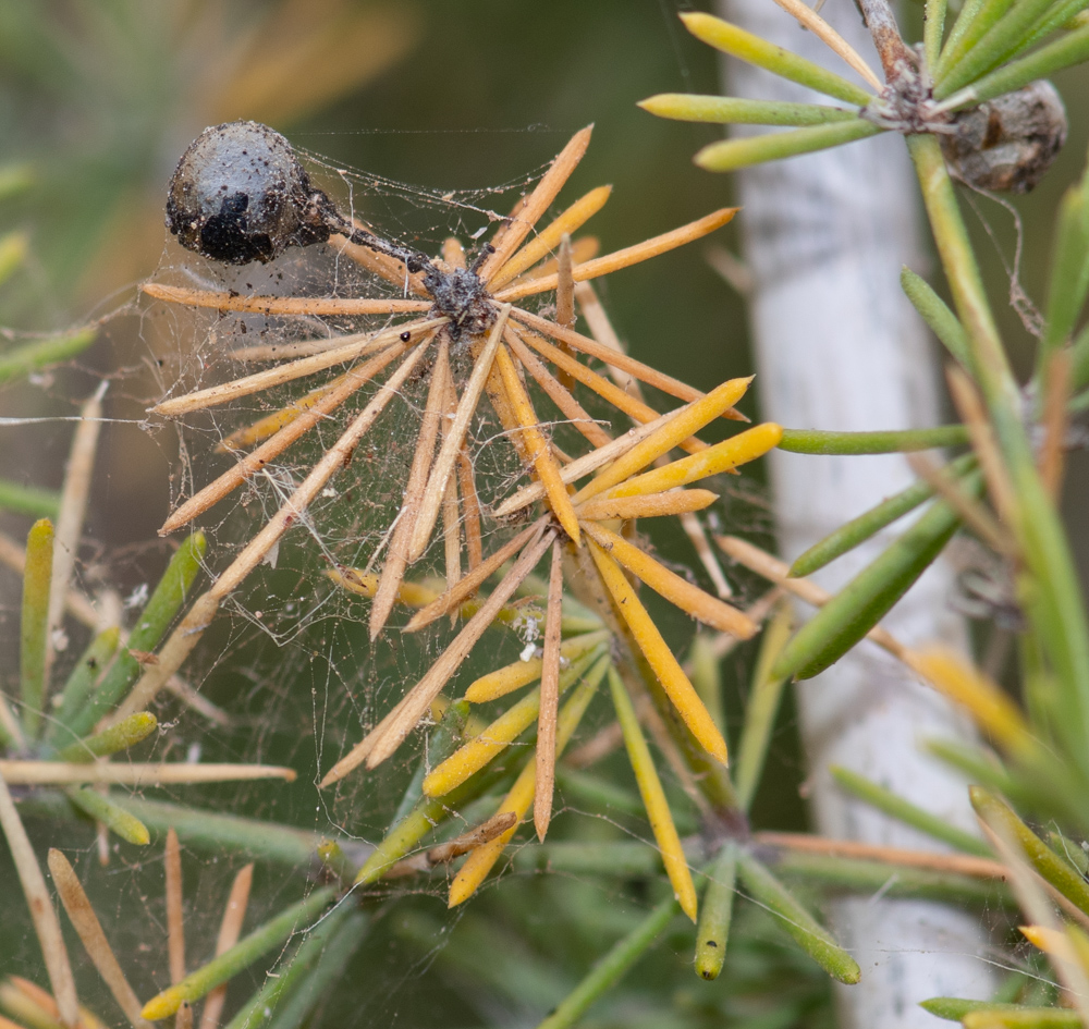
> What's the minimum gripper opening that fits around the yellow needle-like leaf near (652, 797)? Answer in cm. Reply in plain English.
0.1 cm wide.
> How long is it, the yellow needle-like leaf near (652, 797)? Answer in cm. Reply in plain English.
1.2 cm, roughly.
